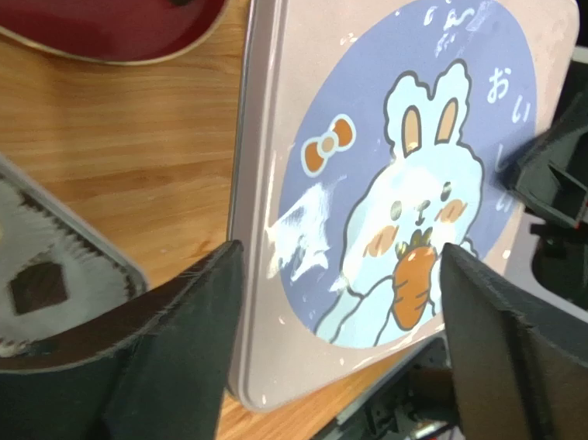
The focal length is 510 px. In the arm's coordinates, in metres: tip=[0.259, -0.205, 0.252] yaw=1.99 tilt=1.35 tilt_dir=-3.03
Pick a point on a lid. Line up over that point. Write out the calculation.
Lid: at (410, 46)
Where the gripper would land: (266, 267)
Error right in the image: about 0.019 m
Error up in the image: about 0.078 m
Image right, in the arm's axes = (cos(yaw), sin(yaw)) = (cos(1.99), sin(1.99)) = (-0.407, 0.913)
Image up, in the arm's axes = (-sin(yaw), cos(yaw)) = (-0.913, -0.407)
Move = error right * image right + error up * image up = 0.019 * (-0.407, 0.913) + 0.078 * (-0.913, -0.407) = (-0.079, -0.014) m
Target = tip + move = (0.259, -0.205) + (-0.079, -0.014) = (0.180, -0.219) m
Distance to move = sqrt((-0.079)^2 + (-0.014)^2) = 0.080 m
Lined up before moving (within 0.02 m)? 0.080 >= 0.02, so no
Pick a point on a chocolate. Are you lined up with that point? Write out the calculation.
Chocolate: at (38, 290)
Where the gripper would land: (266, 267)
Error right in the image: about 0.005 m (as if seen from straight overhead; perspective puts the point's pixel left of the landing spot)
Error up in the image: about 0.006 m (as if seen from straight overhead; perspective puts the point's pixel below the landing spot)
Image right, in the arm's axes = (cos(yaw), sin(yaw)) = (cos(1.99), sin(1.99)) = (-0.407, 0.913)
Image up, in the arm's axes = (-sin(yaw), cos(yaw)) = (-0.913, -0.407)
Move = error right * image right + error up * image up = 0.005 * (-0.407, 0.913) + 0.006 * (-0.913, -0.407) = (-0.008, 0.002) m
Target = tip + move = (0.259, -0.205) + (-0.008, 0.002) = (0.251, -0.203) m
Distance to move = sqrt((-0.008)^2 + 0.002^2) = 0.008 m
Lined up (within 0.02 m)? 0.008 < 0.02, so yes
